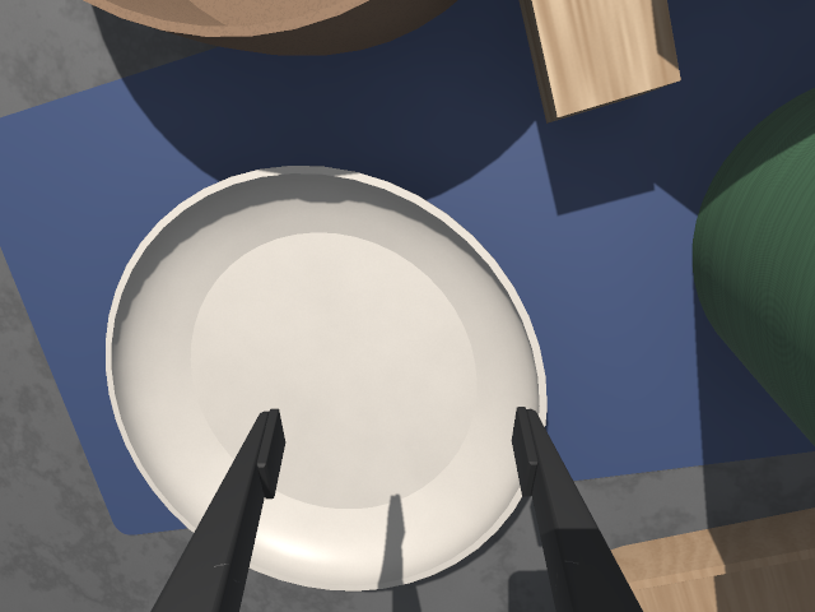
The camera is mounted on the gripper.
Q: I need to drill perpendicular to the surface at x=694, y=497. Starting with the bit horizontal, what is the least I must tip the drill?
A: 90°
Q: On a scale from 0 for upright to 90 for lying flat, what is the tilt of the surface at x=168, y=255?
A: 48°
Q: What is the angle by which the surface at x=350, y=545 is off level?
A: 32°
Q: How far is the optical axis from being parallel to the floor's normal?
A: 18°
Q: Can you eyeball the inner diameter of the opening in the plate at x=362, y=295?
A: 18 cm
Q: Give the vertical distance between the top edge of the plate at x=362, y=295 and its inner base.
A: 2 cm
